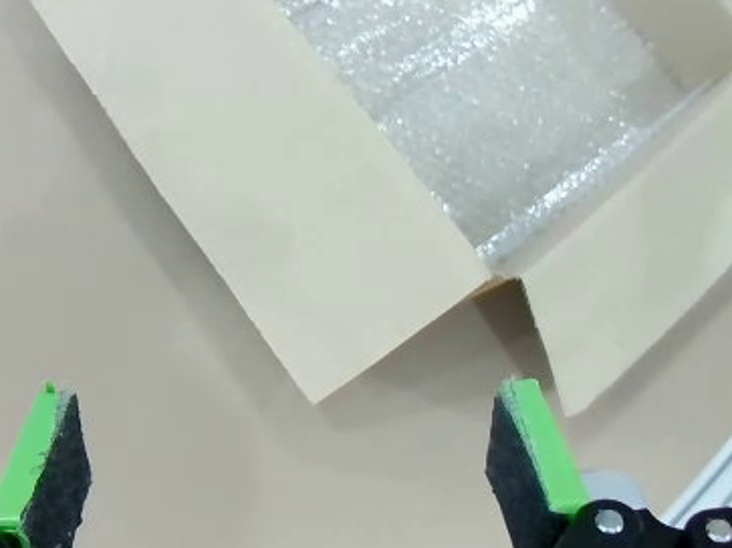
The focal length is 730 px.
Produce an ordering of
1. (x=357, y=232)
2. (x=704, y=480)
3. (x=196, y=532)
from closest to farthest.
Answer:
(x=357, y=232)
(x=196, y=532)
(x=704, y=480)

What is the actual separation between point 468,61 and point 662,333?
22.6cm

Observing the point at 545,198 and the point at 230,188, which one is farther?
the point at 545,198

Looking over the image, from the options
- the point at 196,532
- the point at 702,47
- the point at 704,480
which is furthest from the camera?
the point at 704,480

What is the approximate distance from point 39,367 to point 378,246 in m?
0.227

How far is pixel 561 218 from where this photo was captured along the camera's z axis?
1.439ft

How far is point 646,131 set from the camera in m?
0.499

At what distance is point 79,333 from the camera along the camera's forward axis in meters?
0.434

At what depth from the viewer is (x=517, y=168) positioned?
1.588 feet

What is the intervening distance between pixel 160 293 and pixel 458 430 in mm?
207

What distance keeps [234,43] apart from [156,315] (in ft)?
0.572

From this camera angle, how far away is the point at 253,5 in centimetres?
38.4

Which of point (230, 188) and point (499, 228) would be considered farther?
point (499, 228)

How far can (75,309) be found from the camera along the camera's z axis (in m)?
0.436

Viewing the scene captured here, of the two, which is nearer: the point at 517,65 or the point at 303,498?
the point at 303,498

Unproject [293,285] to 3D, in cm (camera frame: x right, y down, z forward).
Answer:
(-4.0, 0.6, 40.4)

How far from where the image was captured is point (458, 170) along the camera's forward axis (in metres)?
0.478

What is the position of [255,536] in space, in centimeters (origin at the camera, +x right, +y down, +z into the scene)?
(-6.4, 16.3, 42.8)

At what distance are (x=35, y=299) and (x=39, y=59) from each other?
171mm

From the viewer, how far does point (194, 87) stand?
40.5 centimetres

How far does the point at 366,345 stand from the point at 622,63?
0.297 metres

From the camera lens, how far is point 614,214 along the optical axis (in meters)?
0.387

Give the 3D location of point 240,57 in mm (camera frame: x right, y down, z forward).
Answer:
(-69, -121, 392)
